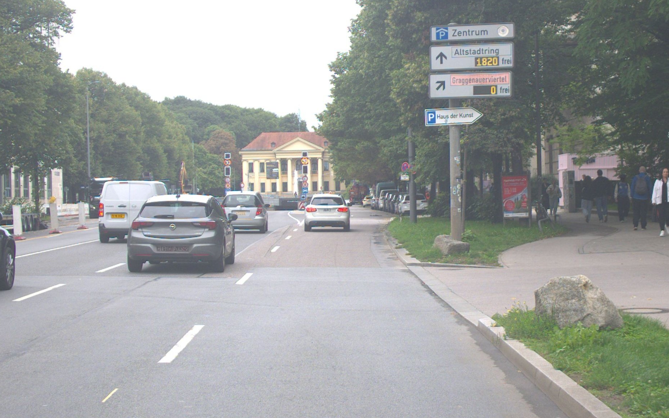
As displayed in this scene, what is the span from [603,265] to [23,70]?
3843 centimetres

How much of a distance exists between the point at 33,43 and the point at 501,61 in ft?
123

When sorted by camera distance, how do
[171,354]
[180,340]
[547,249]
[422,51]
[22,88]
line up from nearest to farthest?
[171,354] → [180,340] → [547,249] → [422,51] → [22,88]

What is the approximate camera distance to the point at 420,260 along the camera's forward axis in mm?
26728

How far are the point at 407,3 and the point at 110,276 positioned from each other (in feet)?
53.1

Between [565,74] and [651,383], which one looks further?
[565,74]

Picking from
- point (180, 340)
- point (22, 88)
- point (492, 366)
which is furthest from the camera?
point (22, 88)

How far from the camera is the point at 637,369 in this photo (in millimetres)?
9255

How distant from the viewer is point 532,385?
32.2ft

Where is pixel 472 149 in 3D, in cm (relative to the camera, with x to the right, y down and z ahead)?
(379, -161, 3389)

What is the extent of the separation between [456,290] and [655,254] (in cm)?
889

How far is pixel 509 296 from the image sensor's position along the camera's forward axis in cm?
1818

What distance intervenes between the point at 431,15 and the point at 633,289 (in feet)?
63.6

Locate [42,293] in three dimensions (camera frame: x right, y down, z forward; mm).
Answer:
(-4403, 1271, 18669)

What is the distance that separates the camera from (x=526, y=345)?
37.5ft

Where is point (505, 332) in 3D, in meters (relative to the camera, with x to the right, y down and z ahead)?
(1.74, 1.25, 12.60)

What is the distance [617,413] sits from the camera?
25.6 ft

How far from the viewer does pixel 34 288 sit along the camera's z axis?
780 inches

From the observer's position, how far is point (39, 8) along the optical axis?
6352cm

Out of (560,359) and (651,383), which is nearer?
(651,383)

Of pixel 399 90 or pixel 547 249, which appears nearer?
pixel 547 249

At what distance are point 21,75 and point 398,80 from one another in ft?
71.1

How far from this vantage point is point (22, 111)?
58.5 meters
